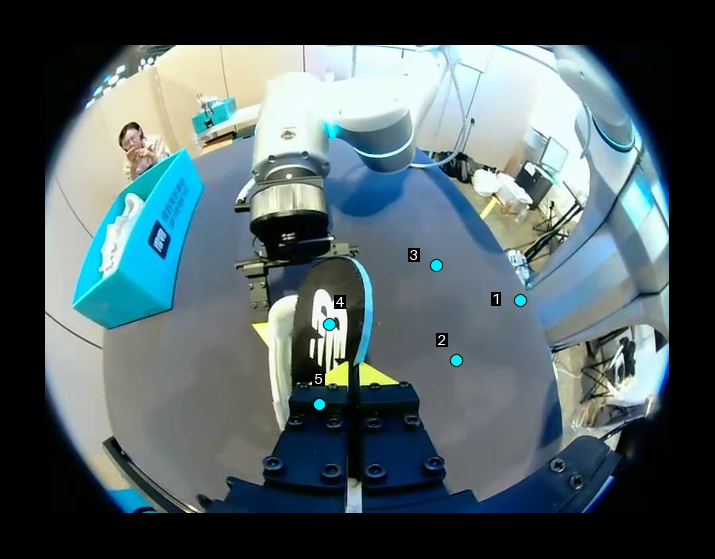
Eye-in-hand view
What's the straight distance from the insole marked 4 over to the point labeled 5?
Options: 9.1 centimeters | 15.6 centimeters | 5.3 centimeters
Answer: 5.3 centimeters
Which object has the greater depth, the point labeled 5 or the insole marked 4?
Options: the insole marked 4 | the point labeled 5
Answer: the insole marked 4
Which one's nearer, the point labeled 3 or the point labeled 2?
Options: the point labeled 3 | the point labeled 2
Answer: the point labeled 2
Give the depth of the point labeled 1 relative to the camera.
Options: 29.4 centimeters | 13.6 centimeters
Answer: 29.4 centimeters
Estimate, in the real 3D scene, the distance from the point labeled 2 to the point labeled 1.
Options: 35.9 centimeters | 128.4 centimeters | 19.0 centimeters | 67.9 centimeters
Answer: 19.0 centimeters
